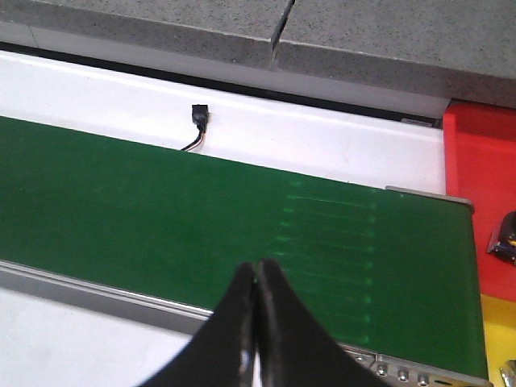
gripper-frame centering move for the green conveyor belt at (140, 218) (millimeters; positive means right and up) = (-104, -78)
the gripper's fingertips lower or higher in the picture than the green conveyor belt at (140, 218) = lower
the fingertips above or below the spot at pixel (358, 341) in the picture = above
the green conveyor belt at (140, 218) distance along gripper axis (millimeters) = 214
